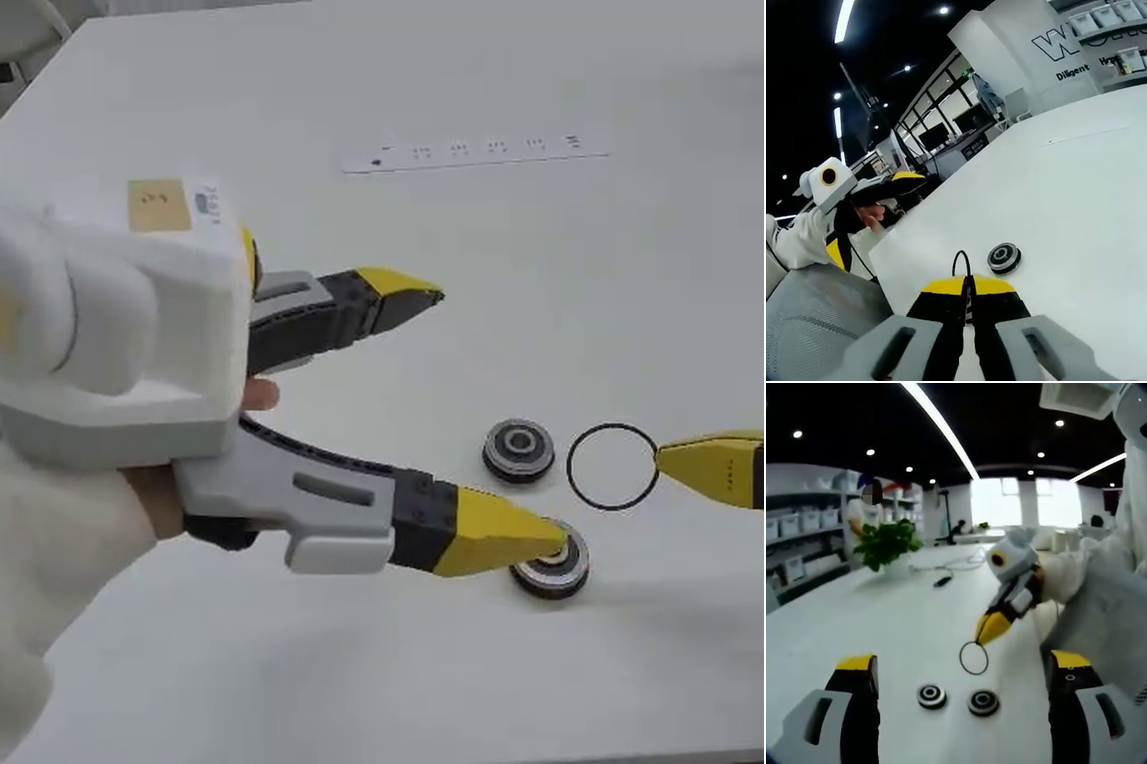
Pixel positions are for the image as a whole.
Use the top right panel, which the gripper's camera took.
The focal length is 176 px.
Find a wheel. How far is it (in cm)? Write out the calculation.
Pixel: (1005, 257)
Edges: (989, 267), (1019, 249)
Span in pixels = sqrt((1019 - 989)**2 + (267 - 249)**2) = 35 px
True span ~ 4.2 cm
Depth = focal length * true span / span in pixels = 176 * 4.2 / 35 = 21.1 cm
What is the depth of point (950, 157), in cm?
239.0
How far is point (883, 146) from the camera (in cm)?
530.1
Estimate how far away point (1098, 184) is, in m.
0.220
